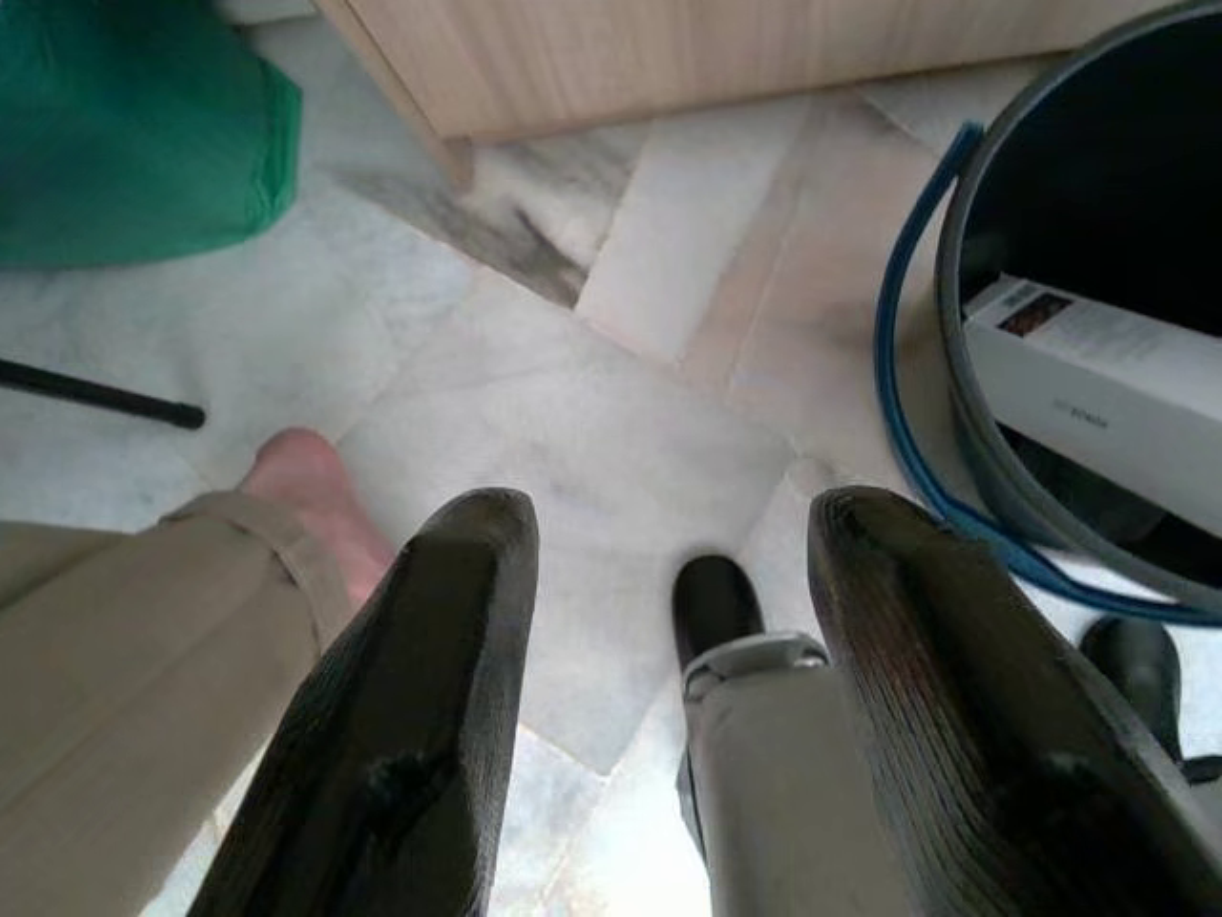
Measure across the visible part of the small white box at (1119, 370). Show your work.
Physical size: about 10.8 cm
Edge pixels: (1074, 459), (1148, 317)
Size in pixels = sqrt((1148 - 1074)^2 + (459 - 317)^2) = 160 px
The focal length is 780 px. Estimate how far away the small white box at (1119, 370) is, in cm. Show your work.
Depth = focal length * physical size / size in pixels = 780 * 10.8 / 160 = 52.6 cm
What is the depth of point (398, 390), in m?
0.70
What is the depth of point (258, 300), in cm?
72.8
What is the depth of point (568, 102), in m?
0.60
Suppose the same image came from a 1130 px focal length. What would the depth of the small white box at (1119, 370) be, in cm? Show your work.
Depth = focal length * physical size / size in pixels = 1130 * 10.8 / 160 = 76.3 cm
